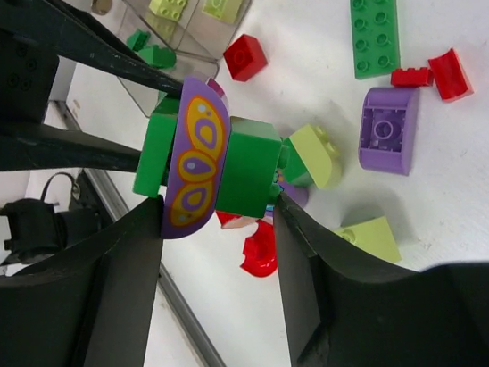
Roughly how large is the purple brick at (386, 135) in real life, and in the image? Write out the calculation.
Actual size ≈ 5.8 cm
Endpoints: (383, 170), (392, 88)
Size in pixels = sqrt((392 - 383)^2 + (170 - 88)^2) = 82 px
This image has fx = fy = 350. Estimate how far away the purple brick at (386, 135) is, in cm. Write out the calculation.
Depth = focal length * actual size / size in pixels = 350 * 5.8 / 82 = 24.8 cm
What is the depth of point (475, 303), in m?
0.031
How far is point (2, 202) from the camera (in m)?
0.808
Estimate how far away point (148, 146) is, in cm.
12.6
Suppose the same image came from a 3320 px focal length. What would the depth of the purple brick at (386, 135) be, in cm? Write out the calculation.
Depth = focal length * actual size / size in pixels = 3320 * 5.8 / 82 = 234.8 cm
